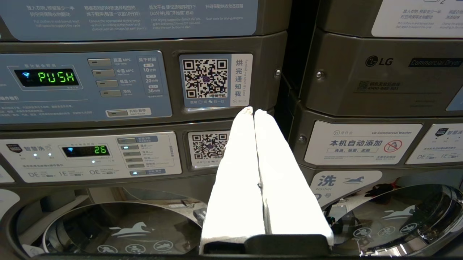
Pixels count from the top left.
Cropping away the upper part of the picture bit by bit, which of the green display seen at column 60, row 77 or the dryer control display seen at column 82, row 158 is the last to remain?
the dryer control display
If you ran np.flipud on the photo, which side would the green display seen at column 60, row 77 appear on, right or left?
left
